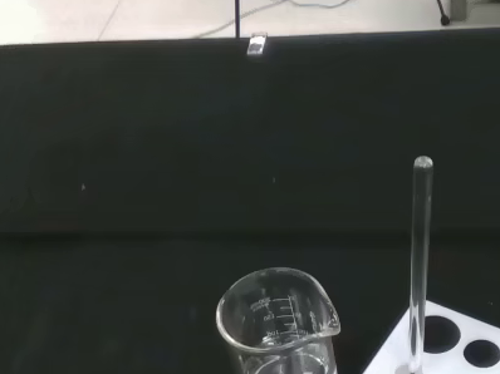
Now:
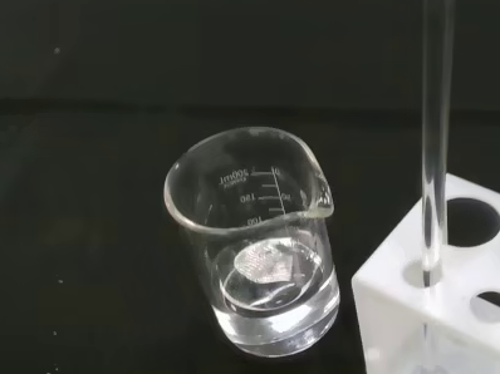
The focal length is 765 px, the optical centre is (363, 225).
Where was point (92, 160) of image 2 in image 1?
[126, 282]
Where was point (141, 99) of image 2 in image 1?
[160, 228]
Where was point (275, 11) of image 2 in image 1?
[264, 149]
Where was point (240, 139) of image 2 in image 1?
[268, 275]
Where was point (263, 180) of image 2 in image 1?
[281, 303]
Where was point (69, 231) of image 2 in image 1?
[115, 344]
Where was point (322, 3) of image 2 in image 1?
[301, 140]
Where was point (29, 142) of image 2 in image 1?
[71, 269]
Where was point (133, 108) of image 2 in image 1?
[155, 236]
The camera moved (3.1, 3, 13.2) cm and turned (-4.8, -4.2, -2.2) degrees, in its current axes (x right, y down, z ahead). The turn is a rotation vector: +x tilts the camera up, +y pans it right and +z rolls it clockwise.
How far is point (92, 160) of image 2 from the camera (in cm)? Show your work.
In image 1: (126, 282)
Lens distortion: small
Corrected for the turn = (126, 282) rotated by (4.8, 4.2, 2.2) degrees = (186, 209)
Disparity in x = 186 - 92 = 94 px
Pixels from centre = 186 - 363 = -177 px
Depth = (focal length * move right - pixels from centre * move ahead) / disparity = (765 * 3.1 - (-177) * 13.2) / 94 = (2371.5 - (-2336.4)) / 94 = 4707.9 / 94 = 50.1 cm
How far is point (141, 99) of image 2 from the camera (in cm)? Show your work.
In image 1: (160, 228)
Lens distortion: small
Corrected for the turn = (160, 228) rotated by (4.8, 4.2, 2.2) degrees = (220, 158)
Disparity in x = 220 - 141 = 79 px
Pixels from centre = 220 - 363 = -143 px
Depth = (focal length * move right - pixels from centre * move ahead) / disparity = (765 * 3.1 - (-143) * 13.2) / 79 = (2371.5 - (-1887.6)) / 79 = 4259.1 / 79 = 53.9 cm
